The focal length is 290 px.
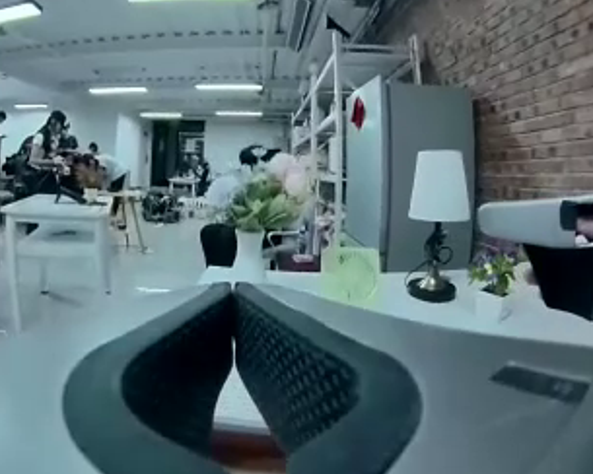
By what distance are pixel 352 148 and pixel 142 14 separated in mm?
2925

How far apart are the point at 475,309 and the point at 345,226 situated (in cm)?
131.4

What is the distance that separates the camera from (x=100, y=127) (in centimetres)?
347.2

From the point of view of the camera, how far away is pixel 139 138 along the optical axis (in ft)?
12.79

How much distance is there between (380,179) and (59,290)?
243.4cm

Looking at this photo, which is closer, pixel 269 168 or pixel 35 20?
pixel 269 168

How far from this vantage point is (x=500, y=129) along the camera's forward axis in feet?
4.35

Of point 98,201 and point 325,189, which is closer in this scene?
point 98,201

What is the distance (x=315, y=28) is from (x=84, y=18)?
9.285ft

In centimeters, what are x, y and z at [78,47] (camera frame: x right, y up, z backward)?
(-301.6, 249.4, -275.8)

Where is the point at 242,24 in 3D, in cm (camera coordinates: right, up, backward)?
(-57.4, 254.4, -287.6)

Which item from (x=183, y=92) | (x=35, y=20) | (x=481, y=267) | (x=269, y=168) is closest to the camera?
(x=269, y=168)

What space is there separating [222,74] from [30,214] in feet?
11.31

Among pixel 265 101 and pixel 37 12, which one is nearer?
pixel 37 12

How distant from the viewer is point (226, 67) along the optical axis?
11.925ft

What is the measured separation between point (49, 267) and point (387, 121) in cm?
303.8

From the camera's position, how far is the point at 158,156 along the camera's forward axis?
4.12 metres

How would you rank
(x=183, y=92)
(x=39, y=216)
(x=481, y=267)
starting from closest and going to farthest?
(x=481, y=267) < (x=39, y=216) < (x=183, y=92)

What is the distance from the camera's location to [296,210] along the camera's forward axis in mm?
579

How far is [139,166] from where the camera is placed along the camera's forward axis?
4.00 meters

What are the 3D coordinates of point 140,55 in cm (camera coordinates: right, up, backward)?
(-211.9, 243.5, -311.8)

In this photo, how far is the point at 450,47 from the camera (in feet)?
4.95

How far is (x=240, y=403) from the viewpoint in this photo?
422mm
